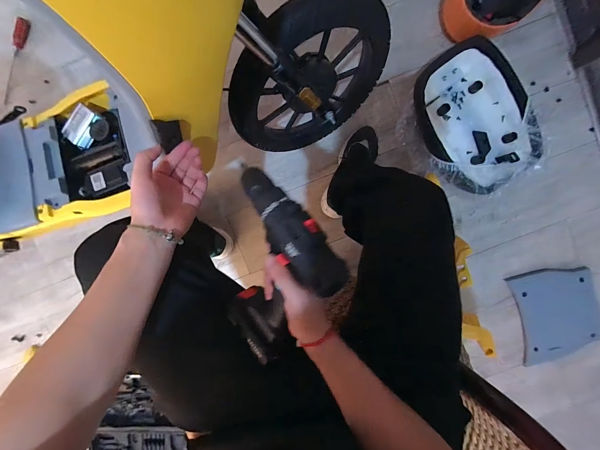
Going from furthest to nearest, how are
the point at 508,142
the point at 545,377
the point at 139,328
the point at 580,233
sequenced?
the point at 545,377
the point at 580,233
the point at 508,142
the point at 139,328

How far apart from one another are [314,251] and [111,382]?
239 millimetres

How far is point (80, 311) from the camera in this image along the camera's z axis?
0.265 metres

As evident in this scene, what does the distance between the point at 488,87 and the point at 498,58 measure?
6.5 centimetres

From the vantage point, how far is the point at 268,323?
1.166 feet

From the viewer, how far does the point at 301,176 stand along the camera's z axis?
0.804 meters

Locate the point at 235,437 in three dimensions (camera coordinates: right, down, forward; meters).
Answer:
(-0.088, 0.287, 0.352)

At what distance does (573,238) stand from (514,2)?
2.170 ft

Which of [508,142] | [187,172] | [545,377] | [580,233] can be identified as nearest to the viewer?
[187,172]

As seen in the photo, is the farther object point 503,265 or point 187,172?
point 503,265

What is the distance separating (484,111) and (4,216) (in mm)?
1117

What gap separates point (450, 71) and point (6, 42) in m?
1.231

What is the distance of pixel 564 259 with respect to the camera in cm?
80.5

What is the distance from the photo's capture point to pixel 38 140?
546mm

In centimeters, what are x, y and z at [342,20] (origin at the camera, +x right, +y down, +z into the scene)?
(7.7, -37.6, 47.9)

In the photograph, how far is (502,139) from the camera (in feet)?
2.246

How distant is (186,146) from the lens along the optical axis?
1.211 feet

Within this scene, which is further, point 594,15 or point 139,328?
point 594,15

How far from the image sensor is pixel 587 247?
765 millimetres

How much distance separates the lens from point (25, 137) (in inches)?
21.34

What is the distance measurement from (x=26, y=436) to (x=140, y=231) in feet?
0.639

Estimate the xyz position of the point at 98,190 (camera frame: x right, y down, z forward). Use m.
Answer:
(-0.429, -0.072, 0.555)

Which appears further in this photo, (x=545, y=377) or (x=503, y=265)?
(x=545, y=377)
